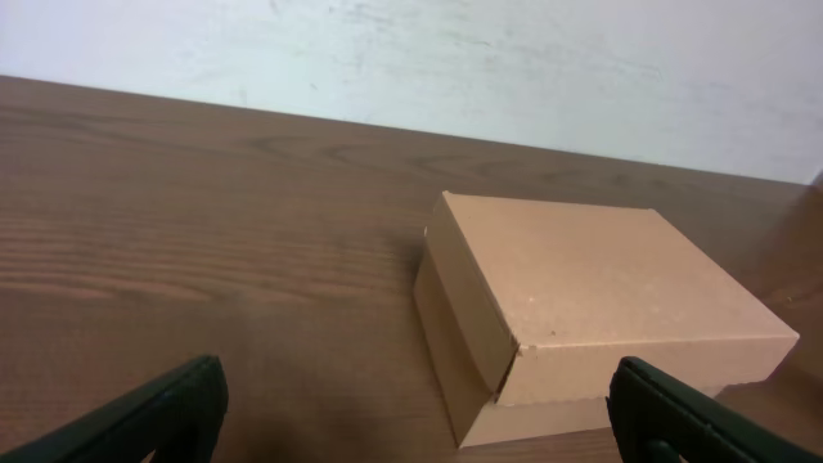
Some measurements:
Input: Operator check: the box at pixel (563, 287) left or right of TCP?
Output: right
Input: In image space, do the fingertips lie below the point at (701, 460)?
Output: no
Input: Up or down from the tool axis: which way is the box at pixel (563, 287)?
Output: down
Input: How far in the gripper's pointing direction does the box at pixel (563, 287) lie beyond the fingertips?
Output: 12.3 cm
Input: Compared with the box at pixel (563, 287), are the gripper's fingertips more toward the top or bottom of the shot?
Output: bottom
